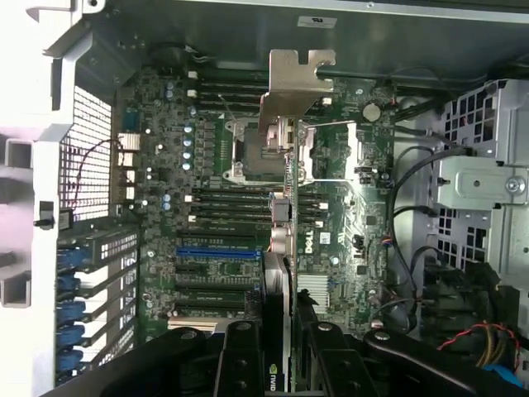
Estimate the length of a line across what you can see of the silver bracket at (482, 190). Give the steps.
True size ≈ 4.8 cm
Edges: (481, 210), (484, 158)
Size in pixels = √((484 - 481)² + (210 - 158)²) = 52 px
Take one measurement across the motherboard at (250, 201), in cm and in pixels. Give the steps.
True size ≈ 29.1 cm
Edges: (130, 205), (386, 197)
Size in pixels = √((386 - 130)² + (205 - 197)²) = 256 px
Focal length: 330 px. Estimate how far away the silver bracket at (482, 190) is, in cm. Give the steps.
Distance = focal length · true size / size in pixels = 330 · 4.8 / 52 = 30.5 cm
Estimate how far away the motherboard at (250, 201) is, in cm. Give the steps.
Distance = focal length · true size / size in pixels = 330 · 29.1 / 256 = 37.5 cm
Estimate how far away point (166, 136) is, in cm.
36.6
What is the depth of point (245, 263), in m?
0.37
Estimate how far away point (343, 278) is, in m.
0.38
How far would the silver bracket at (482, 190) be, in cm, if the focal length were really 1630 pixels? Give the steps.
Distance = focal length · true size / size in pixels = 1630 · 4.8 / 52 = 150.5 cm
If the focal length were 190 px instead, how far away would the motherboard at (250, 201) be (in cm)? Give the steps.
Distance = focal length · true size / size in pixels = 190 · 29.1 / 256 = 21.6 cm
